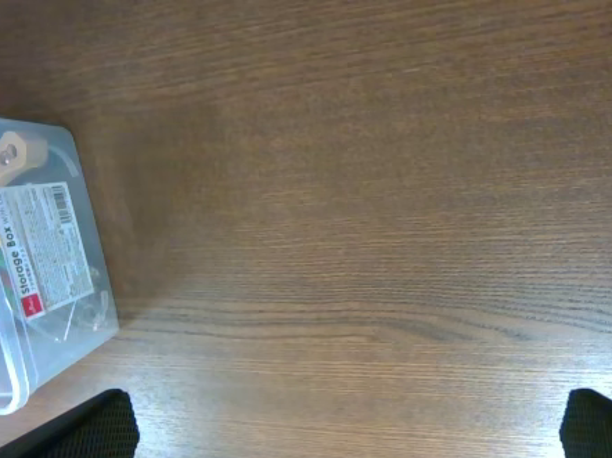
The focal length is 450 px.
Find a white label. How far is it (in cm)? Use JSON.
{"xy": [35, 219], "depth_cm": 27.9}
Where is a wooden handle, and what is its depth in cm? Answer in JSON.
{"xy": [20, 152], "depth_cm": 27.6}
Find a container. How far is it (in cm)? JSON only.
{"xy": [29, 256], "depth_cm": 27.2}
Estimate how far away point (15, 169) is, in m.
0.27
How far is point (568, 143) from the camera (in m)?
0.25
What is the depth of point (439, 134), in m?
0.27
